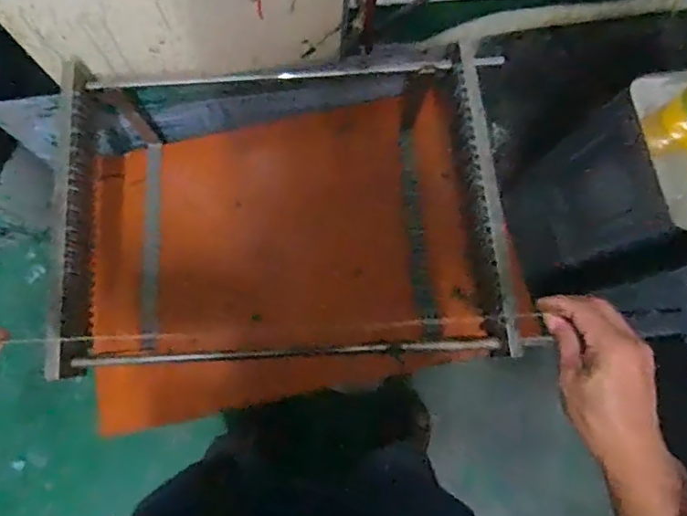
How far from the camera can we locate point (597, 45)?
144.6cm

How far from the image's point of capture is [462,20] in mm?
1346

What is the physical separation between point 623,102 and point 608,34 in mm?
688

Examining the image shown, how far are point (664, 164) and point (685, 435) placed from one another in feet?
1.20

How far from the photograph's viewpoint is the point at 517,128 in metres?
1.56

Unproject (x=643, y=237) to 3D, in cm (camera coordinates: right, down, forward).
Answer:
(43.4, -3.4, 82.7)

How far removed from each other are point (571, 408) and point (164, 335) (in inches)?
24.70

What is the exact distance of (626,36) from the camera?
1.44 metres

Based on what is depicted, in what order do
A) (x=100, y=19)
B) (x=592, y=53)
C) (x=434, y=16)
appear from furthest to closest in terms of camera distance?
(x=592, y=53) > (x=434, y=16) > (x=100, y=19)

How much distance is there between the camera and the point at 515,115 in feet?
5.05

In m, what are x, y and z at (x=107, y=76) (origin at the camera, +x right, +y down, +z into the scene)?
(-0.363, -0.280, 0.783)

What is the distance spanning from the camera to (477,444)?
1400 millimetres

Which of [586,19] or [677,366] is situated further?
[586,19]

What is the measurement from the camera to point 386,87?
960mm

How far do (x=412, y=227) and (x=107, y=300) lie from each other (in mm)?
551

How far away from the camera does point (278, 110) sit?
37.30 inches

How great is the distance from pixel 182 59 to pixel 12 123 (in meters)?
0.34

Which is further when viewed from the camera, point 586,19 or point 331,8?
point 586,19

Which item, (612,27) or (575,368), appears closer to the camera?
(575,368)

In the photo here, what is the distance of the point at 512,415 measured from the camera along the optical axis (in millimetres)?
1352

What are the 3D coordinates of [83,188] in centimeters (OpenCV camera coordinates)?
(-35.2, -9.5, 69.9)

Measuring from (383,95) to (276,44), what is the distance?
0.843 feet

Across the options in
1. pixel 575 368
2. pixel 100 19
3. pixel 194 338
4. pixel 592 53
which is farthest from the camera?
pixel 592 53
